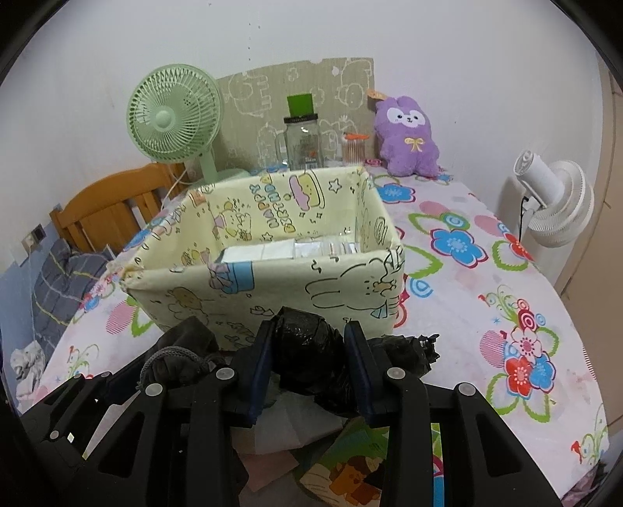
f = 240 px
- Which one is more in the foreground, the yellow cartoon fabric storage bin @ column 273, row 207 or the point at column 487, row 324?
- the point at column 487, row 324
- depth from camera for the point at column 378, row 445
Give it in centimeters. Roughly is fine.
- 10 cm
- The point at column 179, row 151 or the point at column 181, row 195, which one's closer?
- the point at column 179, row 151
- Along the viewing direction, how far away is the point at column 221, row 247? Give it in centimeters. Roughly is fine.
- 29 cm
- Estimate depth: the point at column 232, row 135. Give it in centimeters. Roughly is fine.
- 56 cm
- How far from the camera would you say the point at column 225, row 77 is? Give it in centimeters. Roughly is fine.
- 45 cm
